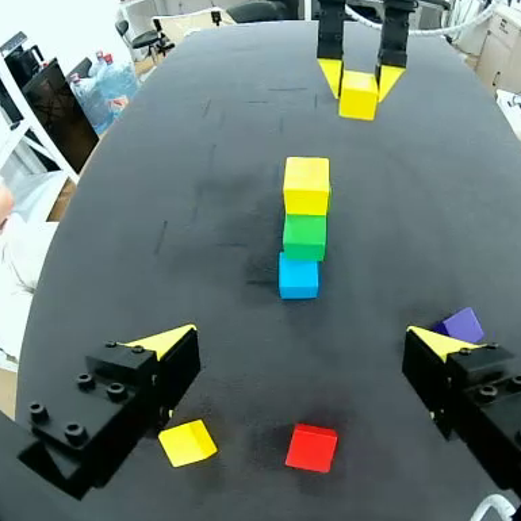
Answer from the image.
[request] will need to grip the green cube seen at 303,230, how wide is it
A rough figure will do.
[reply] Roughly 3 cm.
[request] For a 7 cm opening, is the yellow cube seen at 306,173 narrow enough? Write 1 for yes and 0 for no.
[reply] 1
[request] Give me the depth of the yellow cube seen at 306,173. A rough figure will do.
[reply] About 20 cm from the camera.
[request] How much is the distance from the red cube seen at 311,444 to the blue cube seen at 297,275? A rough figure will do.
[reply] Around 13 cm.
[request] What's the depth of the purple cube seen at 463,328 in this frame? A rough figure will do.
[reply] Somewhere near 19 cm.
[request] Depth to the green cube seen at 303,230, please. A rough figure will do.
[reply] Estimated at 21 cm.
